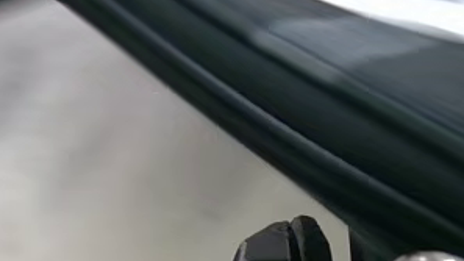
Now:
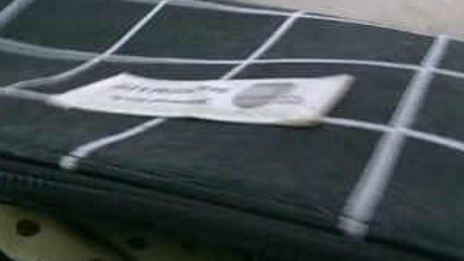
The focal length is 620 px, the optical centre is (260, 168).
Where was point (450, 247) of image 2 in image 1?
on the gripper
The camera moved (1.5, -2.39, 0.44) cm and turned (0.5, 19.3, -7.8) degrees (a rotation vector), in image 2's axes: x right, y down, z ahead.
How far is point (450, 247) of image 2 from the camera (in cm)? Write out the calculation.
Match in image 1: it moves with the camera, so can't triangulate
Depth by eye ≈ 6.8 cm
